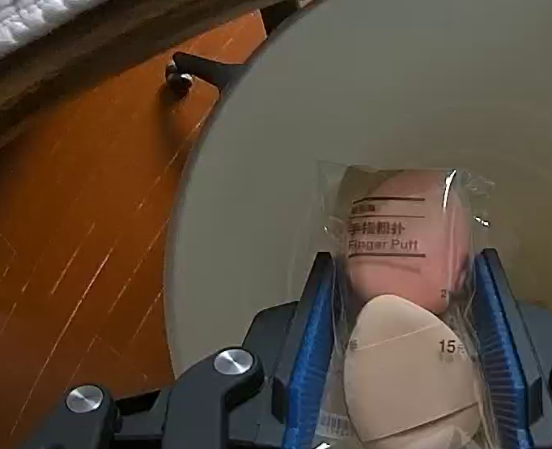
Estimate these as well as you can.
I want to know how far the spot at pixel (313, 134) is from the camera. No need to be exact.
18 cm.
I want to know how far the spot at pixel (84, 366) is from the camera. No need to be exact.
96 cm.
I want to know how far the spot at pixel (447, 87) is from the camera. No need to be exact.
19 cm.
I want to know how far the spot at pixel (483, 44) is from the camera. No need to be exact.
18 cm.
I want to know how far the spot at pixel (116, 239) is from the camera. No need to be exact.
100 cm.
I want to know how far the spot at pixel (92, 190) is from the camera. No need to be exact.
103 cm.
